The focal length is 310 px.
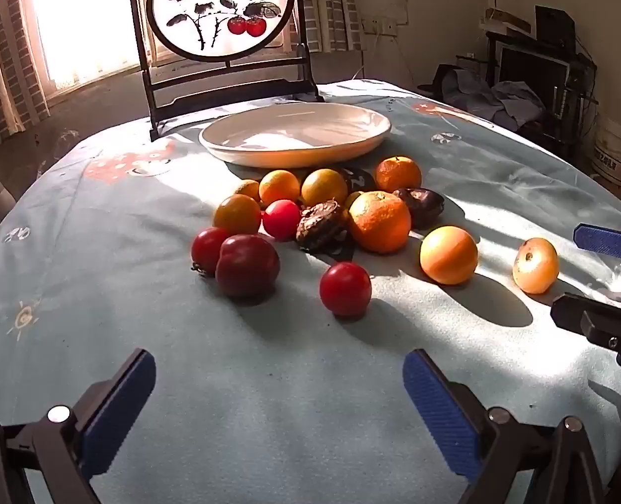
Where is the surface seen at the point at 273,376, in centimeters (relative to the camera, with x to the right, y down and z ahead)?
(-1.8, 6.2, 14.4)

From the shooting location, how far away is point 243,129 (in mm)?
443

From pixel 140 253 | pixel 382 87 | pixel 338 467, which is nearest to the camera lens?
pixel 338 467

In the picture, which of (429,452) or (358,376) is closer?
(429,452)

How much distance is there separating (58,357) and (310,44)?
44.73 inches

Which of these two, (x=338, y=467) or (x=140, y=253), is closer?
(x=338, y=467)

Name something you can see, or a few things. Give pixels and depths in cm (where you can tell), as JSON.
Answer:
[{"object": "pale yellow fruit", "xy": [535, 265], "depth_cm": 16.4}, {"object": "dark stand", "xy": [224, 12], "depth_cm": 46.5}, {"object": "dark red plum", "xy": [247, 265], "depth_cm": 17.4}, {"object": "empty white plate", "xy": [229, 147]}]

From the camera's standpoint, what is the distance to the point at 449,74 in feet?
3.512

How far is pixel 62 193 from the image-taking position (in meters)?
0.325

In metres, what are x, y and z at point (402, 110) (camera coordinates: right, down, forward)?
(0.183, -0.273, 0.530)

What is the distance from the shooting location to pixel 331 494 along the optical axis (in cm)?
9.4

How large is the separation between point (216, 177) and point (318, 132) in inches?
7.10

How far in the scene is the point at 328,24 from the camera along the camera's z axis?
0.918 metres

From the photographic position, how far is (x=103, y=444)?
5.6cm

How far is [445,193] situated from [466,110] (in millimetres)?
1034

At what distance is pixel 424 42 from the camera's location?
3.991 feet

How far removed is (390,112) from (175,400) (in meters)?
0.560

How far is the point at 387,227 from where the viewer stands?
0.661 ft
